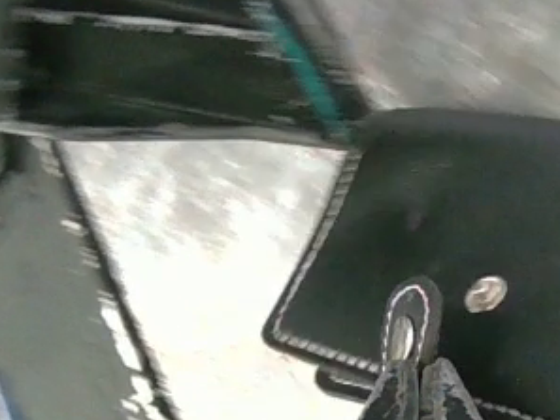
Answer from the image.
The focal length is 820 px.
**Where along the depth axis is the spot at pixel (19, 63), counting from the camera? Report lengths in metres.**
0.163 m

**Please tell me whether the spot at pixel (140, 255) or the spot at pixel (123, 21) is farther from the camera.**
the spot at pixel (140, 255)

**If I'm looking through this camera, how far away is the spot at pixel (387, 177)? Report lengths in metres.**
0.194 m

**Does the spot at pixel (253, 200) lie farther from the camera than the spot at pixel (425, 294)?**
yes

**what depth is the spot at pixel (159, 366) at
Report lengths in metres.**
0.268 m

